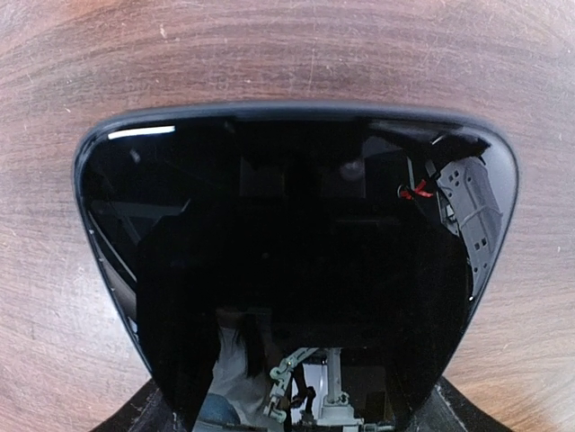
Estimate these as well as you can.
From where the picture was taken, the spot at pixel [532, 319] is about 0.113 m away.
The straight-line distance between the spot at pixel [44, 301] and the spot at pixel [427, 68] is 0.187 m.
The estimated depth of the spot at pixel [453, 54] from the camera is 0.100 m.
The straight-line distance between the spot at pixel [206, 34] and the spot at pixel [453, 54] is 0.097 m.
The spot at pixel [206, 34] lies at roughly 0.095 m from the camera.
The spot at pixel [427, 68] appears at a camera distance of 0.101 m.
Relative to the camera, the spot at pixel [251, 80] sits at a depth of 0.098 m.
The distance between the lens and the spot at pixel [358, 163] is 0.095 m.
